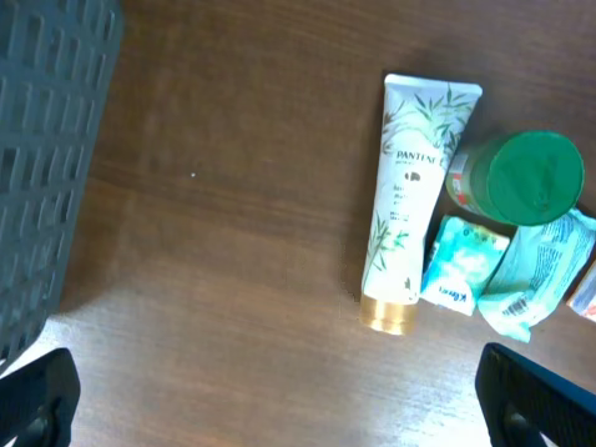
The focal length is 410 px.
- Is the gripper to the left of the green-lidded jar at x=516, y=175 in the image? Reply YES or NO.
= YES
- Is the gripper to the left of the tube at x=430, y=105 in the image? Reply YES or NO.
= YES
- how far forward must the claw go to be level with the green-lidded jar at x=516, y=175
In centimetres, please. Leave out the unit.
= 19.1
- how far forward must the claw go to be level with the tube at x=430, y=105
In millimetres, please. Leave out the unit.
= 265
